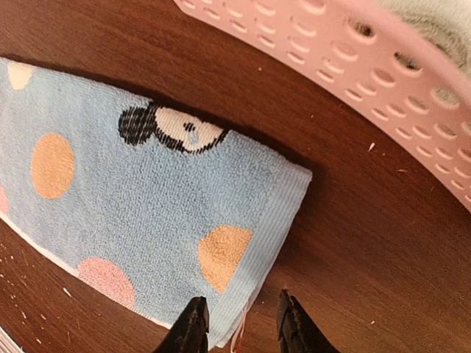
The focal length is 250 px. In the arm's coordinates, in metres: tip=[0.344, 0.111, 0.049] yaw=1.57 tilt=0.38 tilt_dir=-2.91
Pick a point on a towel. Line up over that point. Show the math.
Towel: at (159, 205)
Going straight down, the gripper lands at: (248, 277)
Gap right in the picture ≈ -0.046 m
Gap up in the picture ≈ 0.038 m
Picture right, in the arm's axes = (cos(yaw), sin(yaw)) = (cos(1.57), sin(1.57)) = (0.001, 1.000)
Picture up, in the arm's axes = (-sin(yaw), cos(yaw)) = (-1.000, 0.001)
Move = gap right × picture right + gap up × picture up = -0.046 × (0.001, 1.000) + 0.038 × (-1.000, 0.001) = (-0.038, -0.046) m
Goal = tip + move = (0.344, 0.111) + (-0.038, -0.046) = (0.306, 0.065) m
Length of the move = √((-0.038)² + (-0.046)²) = 0.060 m
Already lined up (within 0.02 m)? 0.060 ≥ 0.02, so no
